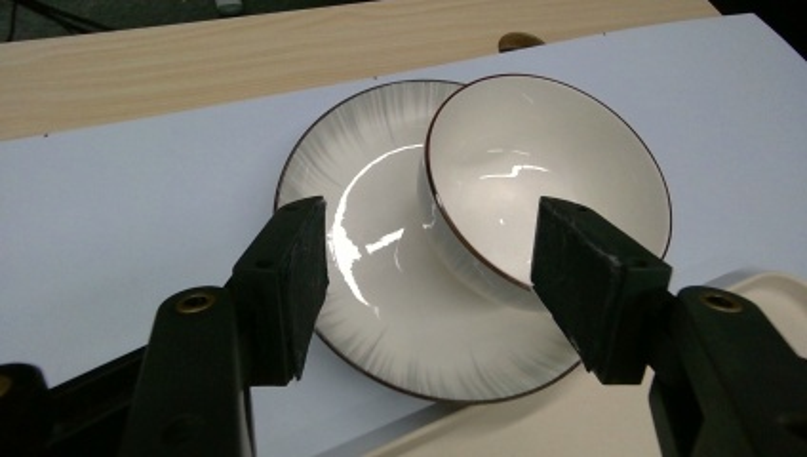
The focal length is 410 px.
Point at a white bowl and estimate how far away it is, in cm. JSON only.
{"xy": [528, 139], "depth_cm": 22.1}
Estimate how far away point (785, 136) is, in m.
0.328
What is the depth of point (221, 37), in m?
0.310
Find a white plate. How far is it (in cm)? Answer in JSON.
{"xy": [457, 347], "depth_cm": 20.7}
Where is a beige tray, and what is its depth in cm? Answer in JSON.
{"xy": [583, 417], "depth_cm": 20.5}
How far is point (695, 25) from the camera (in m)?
0.370
